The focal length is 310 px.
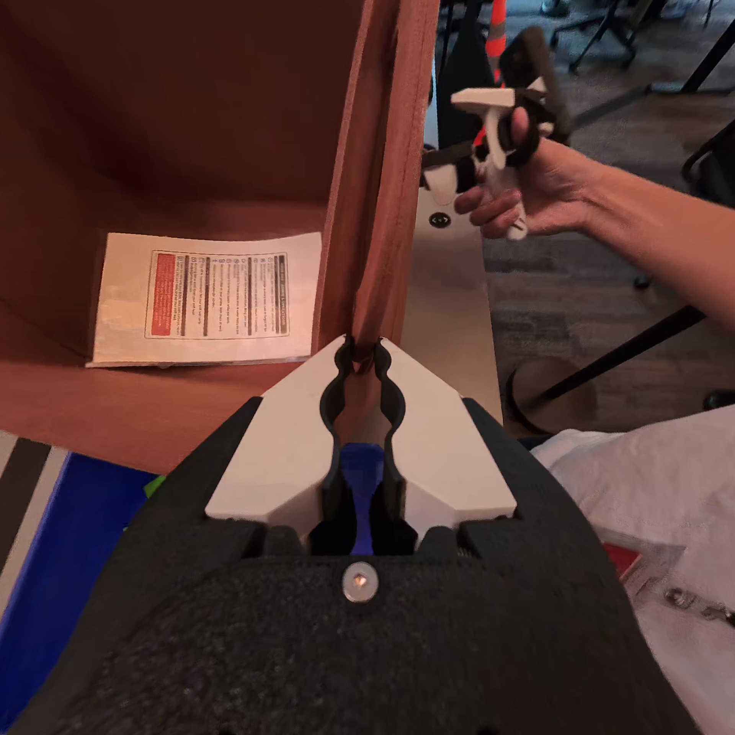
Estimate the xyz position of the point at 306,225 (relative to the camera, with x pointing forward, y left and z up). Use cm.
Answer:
(36.8, 7.3, 16.9)

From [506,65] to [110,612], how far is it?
50.5 centimetres

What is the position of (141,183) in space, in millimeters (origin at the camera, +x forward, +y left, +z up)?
(326, 239, 195)

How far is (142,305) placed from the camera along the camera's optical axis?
1.064ft

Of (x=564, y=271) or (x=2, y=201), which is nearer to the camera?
(x=2, y=201)

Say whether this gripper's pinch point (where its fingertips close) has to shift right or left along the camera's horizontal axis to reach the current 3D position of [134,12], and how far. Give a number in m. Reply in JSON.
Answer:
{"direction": "left", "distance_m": 0.145}

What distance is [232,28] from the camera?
194 millimetres

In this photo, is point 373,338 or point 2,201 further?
point 2,201

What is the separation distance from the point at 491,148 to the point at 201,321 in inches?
13.10

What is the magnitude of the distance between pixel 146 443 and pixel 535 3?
455.4 cm

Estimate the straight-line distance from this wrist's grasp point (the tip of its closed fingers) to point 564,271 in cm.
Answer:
198.9

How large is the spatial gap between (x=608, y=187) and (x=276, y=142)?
33.5 centimetres

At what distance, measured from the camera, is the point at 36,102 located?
231mm

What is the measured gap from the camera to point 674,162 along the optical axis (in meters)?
2.017

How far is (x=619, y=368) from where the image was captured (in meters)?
1.505

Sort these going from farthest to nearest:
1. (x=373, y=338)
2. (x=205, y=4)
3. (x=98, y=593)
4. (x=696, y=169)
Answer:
(x=696, y=169), (x=205, y=4), (x=373, y=338), (x=98, y=593)

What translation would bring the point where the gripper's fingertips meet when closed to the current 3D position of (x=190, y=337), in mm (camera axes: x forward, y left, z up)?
(174, 187, 17)

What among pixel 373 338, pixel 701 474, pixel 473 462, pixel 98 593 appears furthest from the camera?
pixel 701 474

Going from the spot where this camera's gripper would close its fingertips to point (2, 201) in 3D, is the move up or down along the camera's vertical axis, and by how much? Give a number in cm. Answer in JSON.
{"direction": "up", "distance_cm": 12.0}

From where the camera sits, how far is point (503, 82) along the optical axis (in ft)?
1.148

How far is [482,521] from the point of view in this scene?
63mm

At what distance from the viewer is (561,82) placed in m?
2.366

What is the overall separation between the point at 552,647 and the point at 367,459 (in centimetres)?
28.8

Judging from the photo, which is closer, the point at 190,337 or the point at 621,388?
the point at 190,337

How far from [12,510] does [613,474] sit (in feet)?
2.143

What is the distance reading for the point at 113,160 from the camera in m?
0.295

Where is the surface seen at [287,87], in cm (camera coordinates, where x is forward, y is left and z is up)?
(22.5, 5.8, 20.4)
